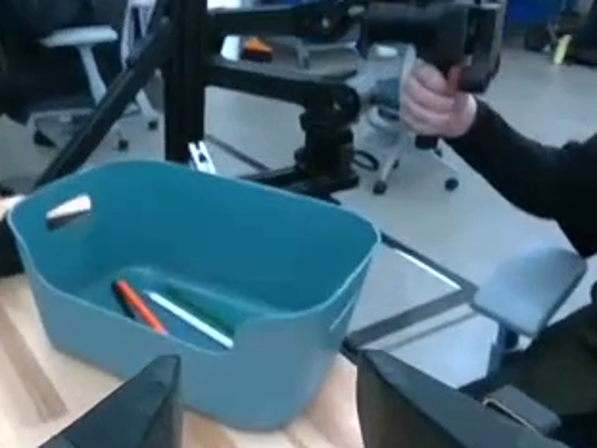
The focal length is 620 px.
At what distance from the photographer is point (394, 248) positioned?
2.71 metres

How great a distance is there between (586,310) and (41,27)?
1.67 metres

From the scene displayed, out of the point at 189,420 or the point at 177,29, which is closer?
the point at 189,420

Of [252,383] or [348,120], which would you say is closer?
[252,383]

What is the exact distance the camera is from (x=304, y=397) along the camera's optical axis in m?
0.46

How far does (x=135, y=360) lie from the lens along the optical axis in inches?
18.16

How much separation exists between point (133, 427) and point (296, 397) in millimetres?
393

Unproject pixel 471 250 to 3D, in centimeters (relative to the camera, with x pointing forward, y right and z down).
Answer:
(275.3, 71.5, 12.0)

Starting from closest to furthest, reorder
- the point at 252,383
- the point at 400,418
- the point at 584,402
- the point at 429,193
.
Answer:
the point at 400,418
the point at 252,383
the point at 584,402
the point at 429,193

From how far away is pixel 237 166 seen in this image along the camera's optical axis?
3325 mm

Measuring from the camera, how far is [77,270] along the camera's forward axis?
567 mm

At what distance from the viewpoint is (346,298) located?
0.46 meters

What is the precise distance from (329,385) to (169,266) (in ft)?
0.68

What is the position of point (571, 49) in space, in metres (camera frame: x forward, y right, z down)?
(5.606, 2.215, -1.430)

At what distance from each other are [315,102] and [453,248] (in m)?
2.04

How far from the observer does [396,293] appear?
241.1 centimetres

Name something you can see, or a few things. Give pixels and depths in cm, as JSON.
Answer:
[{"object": "bin", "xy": [300, 335], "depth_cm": 40.6}]

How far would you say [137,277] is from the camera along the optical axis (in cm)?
61.3
